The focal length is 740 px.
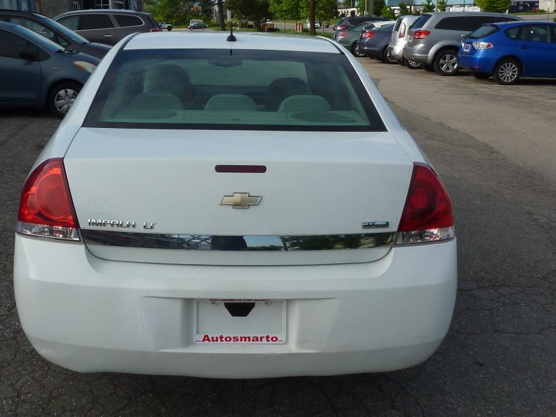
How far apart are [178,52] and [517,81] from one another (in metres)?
17.4

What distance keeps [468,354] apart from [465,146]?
6.43 metres

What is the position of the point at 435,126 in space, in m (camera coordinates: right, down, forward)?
(2.44, -1.28, 11.56)

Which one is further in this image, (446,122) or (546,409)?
(446,122)

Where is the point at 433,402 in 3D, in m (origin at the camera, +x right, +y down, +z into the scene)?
(0.67, 0.85, 3.28)

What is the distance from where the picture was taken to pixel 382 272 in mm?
2737

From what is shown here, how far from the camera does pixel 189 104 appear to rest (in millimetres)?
3441

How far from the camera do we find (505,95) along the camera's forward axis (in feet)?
53.5

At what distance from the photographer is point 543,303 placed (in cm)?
444

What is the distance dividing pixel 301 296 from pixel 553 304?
2.36m

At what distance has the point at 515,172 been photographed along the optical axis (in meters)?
8.22

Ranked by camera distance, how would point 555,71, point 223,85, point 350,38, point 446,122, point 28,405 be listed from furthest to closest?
point 350,38, point 555,71, point 446,122, point 223,85, point 28,405

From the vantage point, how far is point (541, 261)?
521 centimetres

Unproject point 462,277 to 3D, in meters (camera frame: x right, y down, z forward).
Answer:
(1.18, 0.44, 4.83)

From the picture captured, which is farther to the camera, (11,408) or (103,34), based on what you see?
(103,34)

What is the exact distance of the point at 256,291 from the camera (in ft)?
8.62

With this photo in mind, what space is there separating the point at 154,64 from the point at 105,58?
29 cm

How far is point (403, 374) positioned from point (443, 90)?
1445cm

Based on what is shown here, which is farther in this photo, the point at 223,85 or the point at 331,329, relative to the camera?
the point at 223,85

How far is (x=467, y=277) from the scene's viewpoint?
15.9 feet

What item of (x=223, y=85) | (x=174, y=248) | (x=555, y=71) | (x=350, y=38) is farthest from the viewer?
(x=350, y=38)

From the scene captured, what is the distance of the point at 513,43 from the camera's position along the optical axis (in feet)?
60.8

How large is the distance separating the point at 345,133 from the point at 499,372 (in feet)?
4.56
